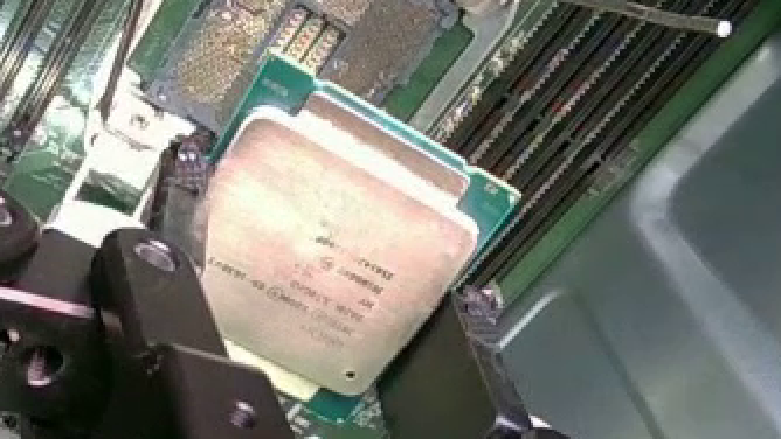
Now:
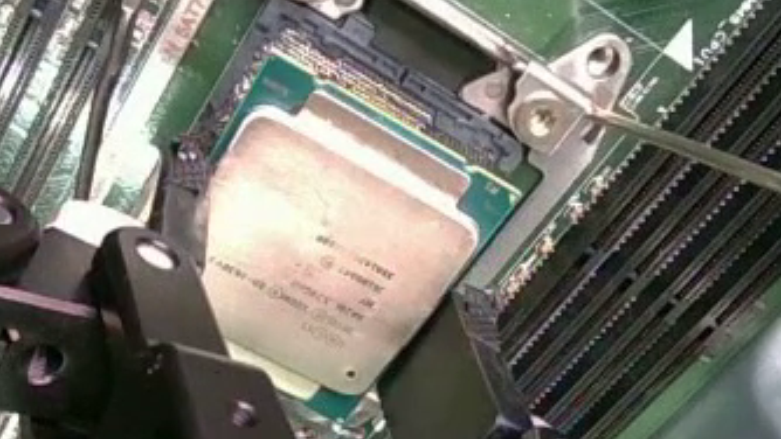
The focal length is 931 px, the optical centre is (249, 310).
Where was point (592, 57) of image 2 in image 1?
out of view
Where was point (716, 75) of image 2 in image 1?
out of view
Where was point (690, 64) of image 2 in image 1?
out of view
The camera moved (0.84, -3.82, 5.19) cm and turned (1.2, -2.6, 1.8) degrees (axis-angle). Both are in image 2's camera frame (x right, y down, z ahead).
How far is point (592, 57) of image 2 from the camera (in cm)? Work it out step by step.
Same point in image 1: out of view, so can't triangulate
Depth ≈ 15.5 cm
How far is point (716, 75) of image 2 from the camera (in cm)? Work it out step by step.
Same point in image 1: out of view, so can't triangulate
Depth ≈ 15.5 cm
